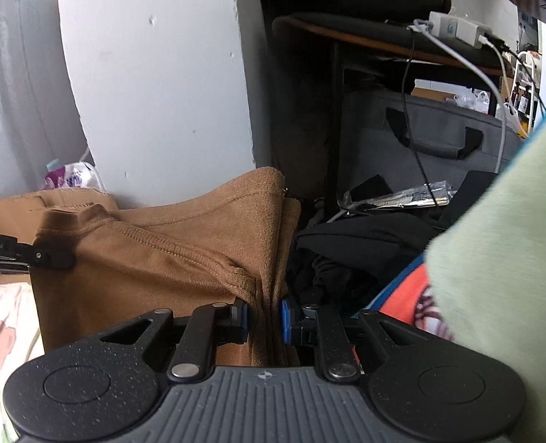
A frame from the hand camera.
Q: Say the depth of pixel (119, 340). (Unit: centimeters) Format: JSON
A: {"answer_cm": 6.7}
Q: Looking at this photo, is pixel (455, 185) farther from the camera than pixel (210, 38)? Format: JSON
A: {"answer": true}
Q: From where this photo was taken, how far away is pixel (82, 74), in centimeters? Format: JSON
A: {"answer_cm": 22.9}
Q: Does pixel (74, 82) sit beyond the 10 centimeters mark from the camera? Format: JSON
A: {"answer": true}
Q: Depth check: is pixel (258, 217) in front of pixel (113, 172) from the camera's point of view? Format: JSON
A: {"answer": true}
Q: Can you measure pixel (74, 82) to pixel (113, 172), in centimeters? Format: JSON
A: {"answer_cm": 14.0}
